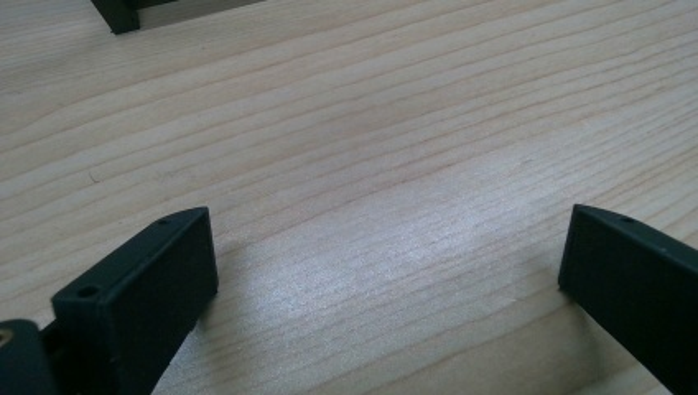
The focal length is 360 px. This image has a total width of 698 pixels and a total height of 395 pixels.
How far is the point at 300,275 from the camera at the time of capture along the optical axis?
101mm

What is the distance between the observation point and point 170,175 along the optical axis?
114 mm

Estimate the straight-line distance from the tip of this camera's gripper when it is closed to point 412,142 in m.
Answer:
0.03

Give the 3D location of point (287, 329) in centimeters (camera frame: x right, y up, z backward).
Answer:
(-1.6, -3.5, -9.4)

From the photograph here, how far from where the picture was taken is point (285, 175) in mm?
114

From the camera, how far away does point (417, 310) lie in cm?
9.6

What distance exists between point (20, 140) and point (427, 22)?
154 millimetres

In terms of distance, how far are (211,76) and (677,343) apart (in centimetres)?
14.6

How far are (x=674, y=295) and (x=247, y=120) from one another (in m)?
0.12

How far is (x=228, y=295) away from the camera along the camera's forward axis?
98mm

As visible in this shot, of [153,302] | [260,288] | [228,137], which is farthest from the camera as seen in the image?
[228,137]

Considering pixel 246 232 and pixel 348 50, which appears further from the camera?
pixel 348 50

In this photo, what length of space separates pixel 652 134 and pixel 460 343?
0.323 feet

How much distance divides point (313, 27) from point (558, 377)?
0.14m

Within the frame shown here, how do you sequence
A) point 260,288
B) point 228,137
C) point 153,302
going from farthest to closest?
point 228,137, point 260,288, point 153,302

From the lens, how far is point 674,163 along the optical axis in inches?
4.51

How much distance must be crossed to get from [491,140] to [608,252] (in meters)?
0.06

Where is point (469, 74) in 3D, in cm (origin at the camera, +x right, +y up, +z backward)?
(4.4, 4.5, -13.1)

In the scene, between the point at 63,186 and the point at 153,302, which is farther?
the point at 63,186

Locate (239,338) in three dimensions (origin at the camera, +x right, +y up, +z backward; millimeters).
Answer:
(-29, -37, -94)

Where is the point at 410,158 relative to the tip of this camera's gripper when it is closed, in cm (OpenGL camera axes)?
(1.0, 2.0, -0.3)

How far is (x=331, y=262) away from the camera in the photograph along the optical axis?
0.10 m

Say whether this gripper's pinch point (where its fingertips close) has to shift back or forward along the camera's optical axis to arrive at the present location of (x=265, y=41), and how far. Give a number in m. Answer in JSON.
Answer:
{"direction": "forward", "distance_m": 0.026}

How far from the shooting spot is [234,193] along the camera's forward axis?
0.11 meters

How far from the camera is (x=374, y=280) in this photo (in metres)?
0.10

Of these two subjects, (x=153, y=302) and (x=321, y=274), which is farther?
(x=321, y=274)

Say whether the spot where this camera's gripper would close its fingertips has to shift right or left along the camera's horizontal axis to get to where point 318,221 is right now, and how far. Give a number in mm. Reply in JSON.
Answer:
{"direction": "left", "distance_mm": 19}
